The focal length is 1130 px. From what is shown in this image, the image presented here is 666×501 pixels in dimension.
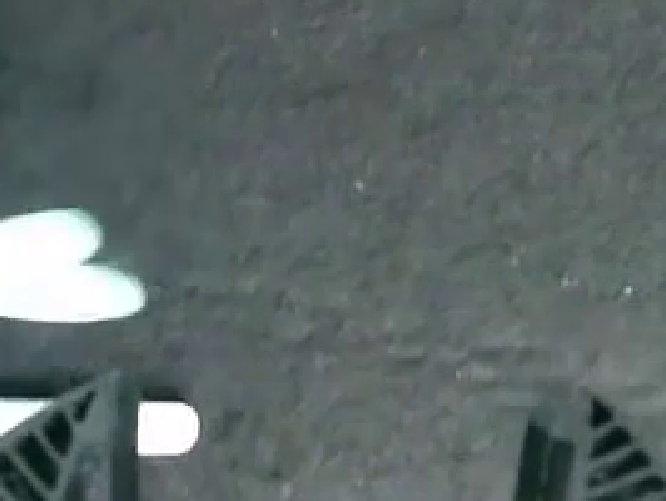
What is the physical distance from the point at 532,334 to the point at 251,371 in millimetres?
70

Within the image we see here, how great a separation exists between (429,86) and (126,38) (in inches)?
2.93

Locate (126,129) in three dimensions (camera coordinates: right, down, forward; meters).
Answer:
(-0.050, -0.029, 0.268)

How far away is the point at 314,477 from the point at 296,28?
0.360 ft

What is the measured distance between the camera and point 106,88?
26.7 centimetres

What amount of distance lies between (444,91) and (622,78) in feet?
0.14

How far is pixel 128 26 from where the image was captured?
0.875ft

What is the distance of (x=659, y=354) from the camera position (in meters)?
0.29

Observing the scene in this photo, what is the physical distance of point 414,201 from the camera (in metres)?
0.28

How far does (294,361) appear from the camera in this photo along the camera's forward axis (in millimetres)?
277

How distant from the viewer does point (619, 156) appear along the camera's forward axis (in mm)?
286

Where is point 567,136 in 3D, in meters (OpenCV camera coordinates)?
(0.057, -0.028, 0.284)

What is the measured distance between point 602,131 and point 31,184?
5.51 inches

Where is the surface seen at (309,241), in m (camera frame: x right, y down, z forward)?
(-0.006, -0.002, 0.276)

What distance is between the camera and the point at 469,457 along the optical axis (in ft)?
0.94

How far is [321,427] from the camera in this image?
27.9 cm

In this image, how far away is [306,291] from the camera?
0.28 m
